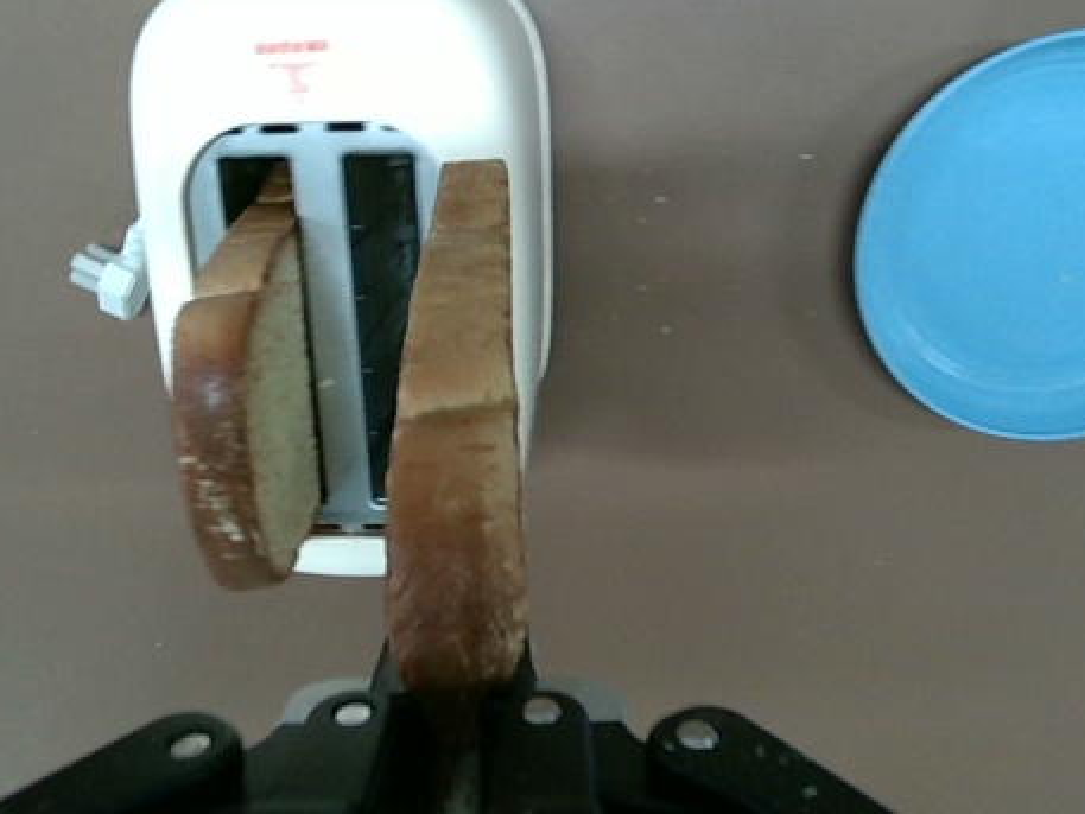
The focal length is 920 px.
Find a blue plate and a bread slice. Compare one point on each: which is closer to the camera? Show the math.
Blue plate: at (1064, 236), depth ≈ 44.3 cm
Bread slice: at (240, 371), depth ≈ 24.8 cm
Comparison: 24.8 < 44.3
Answer: bread slice
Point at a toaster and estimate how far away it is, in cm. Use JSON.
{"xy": [362, 67], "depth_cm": 28.6}
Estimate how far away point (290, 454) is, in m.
0.297
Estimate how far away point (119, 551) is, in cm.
53.8
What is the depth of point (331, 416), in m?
0.328
